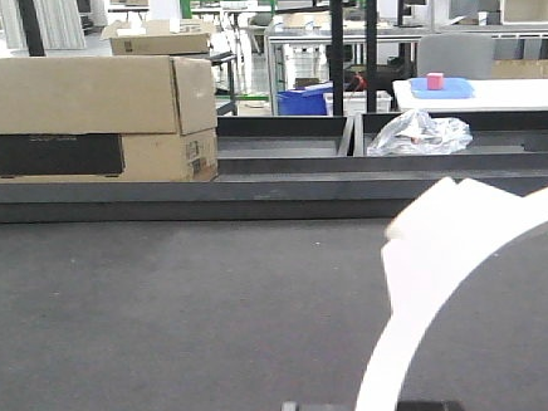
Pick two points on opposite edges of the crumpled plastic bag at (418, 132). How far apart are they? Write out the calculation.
Real size ≈ 27.8 cm
Opposite edges: (377, 133), (470, 131)
Apparent size = √((470 - 377)² + (133 - 131)²) = 93 px
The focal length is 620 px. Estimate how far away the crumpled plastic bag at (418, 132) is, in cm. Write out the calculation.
Distance = focal length × real size / apparent size = 620 × 27.8 / 93 = 185.3 cm
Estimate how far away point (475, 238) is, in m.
0.113
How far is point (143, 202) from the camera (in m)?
1.146
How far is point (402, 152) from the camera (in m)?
1.821
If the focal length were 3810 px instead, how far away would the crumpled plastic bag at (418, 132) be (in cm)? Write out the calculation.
Distance = focal length × real size / apparent size = 3810 × 27.8 / 93 = 1138.9 cm
